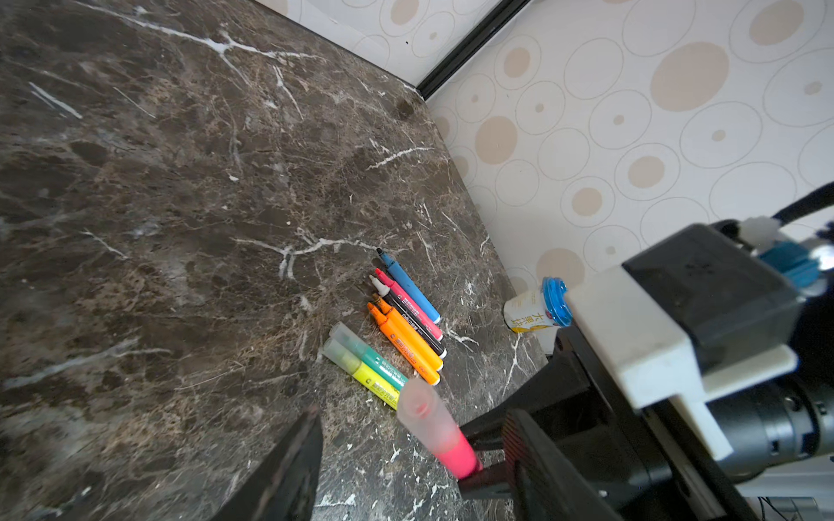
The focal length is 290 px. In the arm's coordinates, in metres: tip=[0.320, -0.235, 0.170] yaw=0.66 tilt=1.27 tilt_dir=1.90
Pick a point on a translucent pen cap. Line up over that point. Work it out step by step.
Translucent pen cap: at (424, 415)
Where the gripper would land: (228, 462)
Error right in the picture ≈ 0.014 m
Error up in the picture ≈ 0.006 m
Picture right, in the arm's axes = (cos(yaw), sin(yaw)) = (cos(0.66), sin(0.66)) = (0.790, 0.613)
Picture up, in the arm's axes = (-sin(yaw), cos(yaw)) = (-0.613, 0.790)
Move = error right × picture right + error up × picture up = 0.014 × (0.790, 0.613) + 0.006 × (-0.613, 0.790) = (0.007, 0.013) m
Target = tip + move = (0.320, -0.235) + (0.007, 0.013) = (0.327, -0.222) m
Distance to move = √(0.007² + 0.013²) = 0.015 m
Lined up before the move (within 0.02 m)? 0.015 < 0.02, so yes
